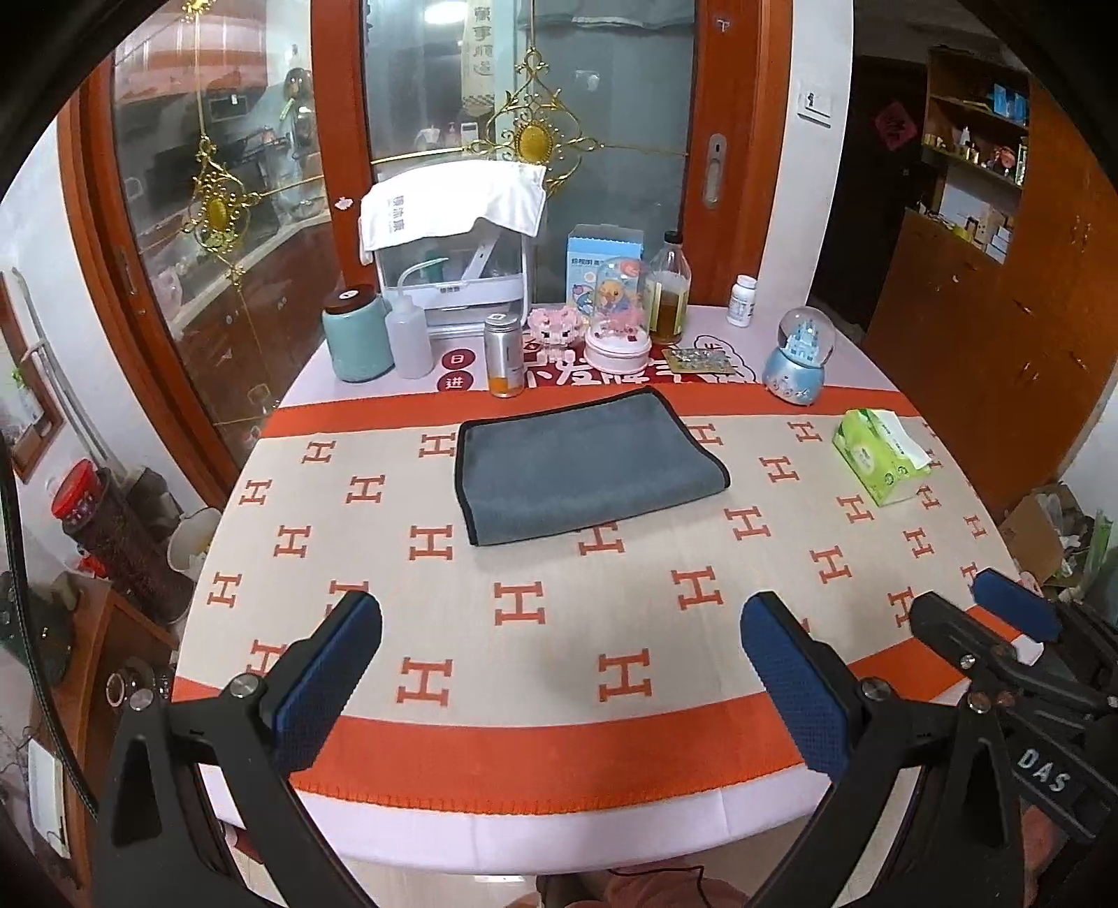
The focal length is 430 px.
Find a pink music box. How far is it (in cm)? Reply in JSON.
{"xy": [619, 343], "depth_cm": 62.7}
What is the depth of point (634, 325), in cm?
63.1
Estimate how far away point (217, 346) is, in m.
0.840
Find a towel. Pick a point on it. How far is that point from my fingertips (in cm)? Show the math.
Where the fingertips would meet: pixel (555, 585), depth ≈ 13.1 cm
Towel: pixel (587, 465), depth ≈ 49.5 cm
Ahead = object depth - fingertip depth = 49.5 - 13.1 = 36.4 cm
Right of the fingertips ≈ 3.7 cm
Down from the fingertips ≈ -4.4 cm
Distance = √(ahead² + right² + down²) = √(36.4² + 3.7² + (-4.4)²) = 36.9 cm
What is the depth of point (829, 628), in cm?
35.9
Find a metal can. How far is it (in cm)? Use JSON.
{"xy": [505, 353], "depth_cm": 55.3}
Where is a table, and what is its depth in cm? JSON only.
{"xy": [434, 832], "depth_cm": 24.0}
